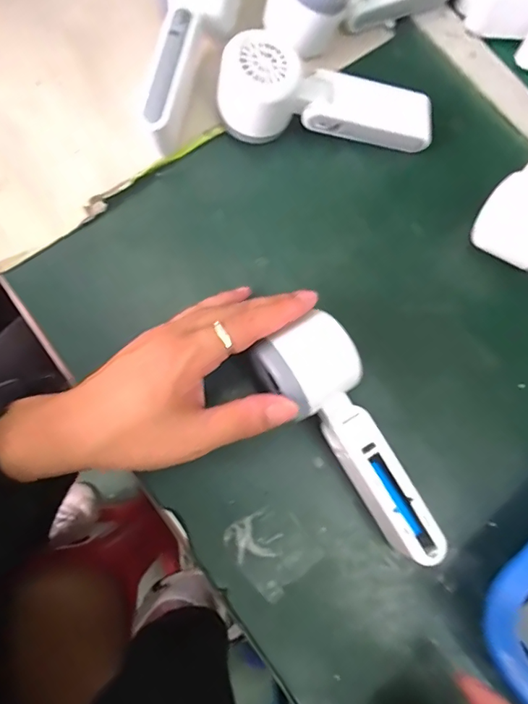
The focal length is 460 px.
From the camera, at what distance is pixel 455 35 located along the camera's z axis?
16.25 inches

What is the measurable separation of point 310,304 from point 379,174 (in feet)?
0.510

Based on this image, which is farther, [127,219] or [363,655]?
[127,219]

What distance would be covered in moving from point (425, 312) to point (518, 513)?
0.153 m

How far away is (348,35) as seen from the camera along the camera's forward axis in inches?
15.63

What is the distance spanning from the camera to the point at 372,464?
0.905ft

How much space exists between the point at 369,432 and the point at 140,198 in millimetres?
241

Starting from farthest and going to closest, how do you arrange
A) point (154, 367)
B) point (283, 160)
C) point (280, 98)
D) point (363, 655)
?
point (283, 160), point (280, 98), point (363, 655), point (154, 367)

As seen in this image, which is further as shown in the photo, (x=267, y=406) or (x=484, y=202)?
(x=484, y=202)

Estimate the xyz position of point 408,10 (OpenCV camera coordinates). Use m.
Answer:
(0.125, -0.295, 0.401)

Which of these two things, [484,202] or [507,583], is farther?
[484,202]

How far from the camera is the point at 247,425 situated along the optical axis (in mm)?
263

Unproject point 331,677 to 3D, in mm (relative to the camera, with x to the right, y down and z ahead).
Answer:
(41, 199, 283)

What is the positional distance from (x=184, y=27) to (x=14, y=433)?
0.997 feet

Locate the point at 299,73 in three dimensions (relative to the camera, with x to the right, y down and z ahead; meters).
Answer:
(0.025, -0.200, 0.334)

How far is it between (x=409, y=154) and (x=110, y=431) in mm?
312

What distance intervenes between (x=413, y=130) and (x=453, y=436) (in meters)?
0.238

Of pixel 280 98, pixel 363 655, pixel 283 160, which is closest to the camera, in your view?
pixel 363 655

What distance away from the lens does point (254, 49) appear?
0.325m

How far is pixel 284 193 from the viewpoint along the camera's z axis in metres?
0.364

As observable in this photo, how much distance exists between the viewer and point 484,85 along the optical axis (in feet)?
1.310

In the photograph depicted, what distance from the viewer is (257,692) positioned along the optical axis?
858 millimetres

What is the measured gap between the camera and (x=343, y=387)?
0.943 ft
